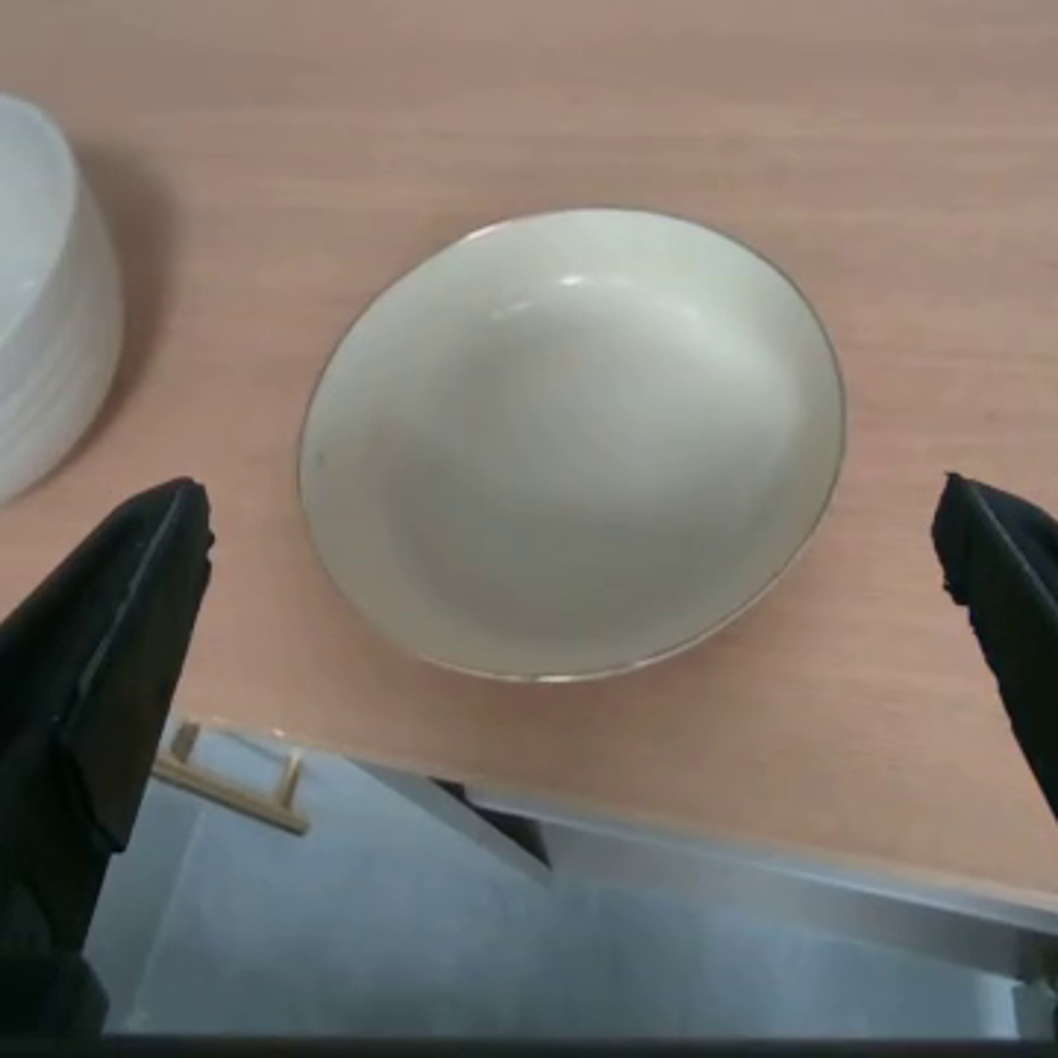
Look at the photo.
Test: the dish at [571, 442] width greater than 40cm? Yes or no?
No.
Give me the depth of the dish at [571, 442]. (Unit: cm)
27.4
